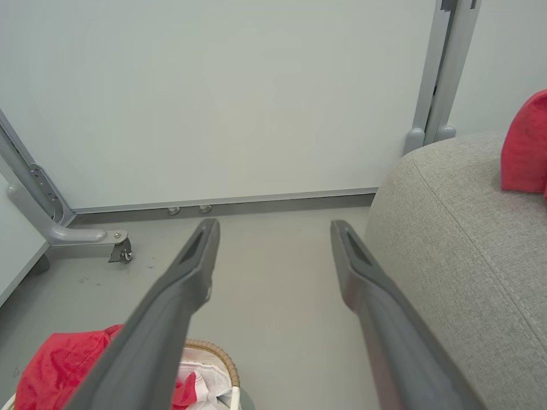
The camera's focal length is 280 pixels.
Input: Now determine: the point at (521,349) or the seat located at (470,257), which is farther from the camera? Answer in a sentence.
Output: That's the seat located at (470,257).
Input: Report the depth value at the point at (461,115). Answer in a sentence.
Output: That's 62.9cm.
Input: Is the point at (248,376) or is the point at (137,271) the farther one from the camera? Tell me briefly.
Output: The point at (137,271), I'd say.
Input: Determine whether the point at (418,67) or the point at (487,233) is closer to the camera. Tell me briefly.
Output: The point at (487,233), I think.
